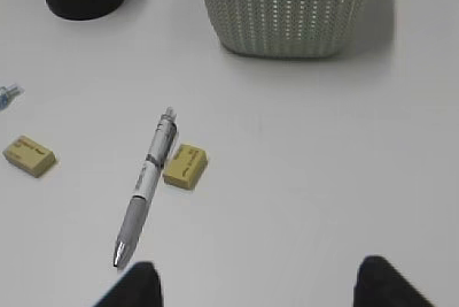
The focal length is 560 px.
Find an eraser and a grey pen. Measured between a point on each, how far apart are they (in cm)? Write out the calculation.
Eraser: pixel (185, 166), depth ≈ 41.1 cm
Grey pen: pixel (147, 184), depth ≈ 40.4 cm
Offset in the image plane ≈ 2.9 cm
Depth offset = 41.1 − 40.4 = 0.7 cm
Straight-line distance = √(offset in the image plane² + depth offset²) = √(2.9² + 0.7²) = 3.0 cm
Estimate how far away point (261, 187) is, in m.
0.412
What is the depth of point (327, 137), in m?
0.441
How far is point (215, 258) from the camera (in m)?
0.377
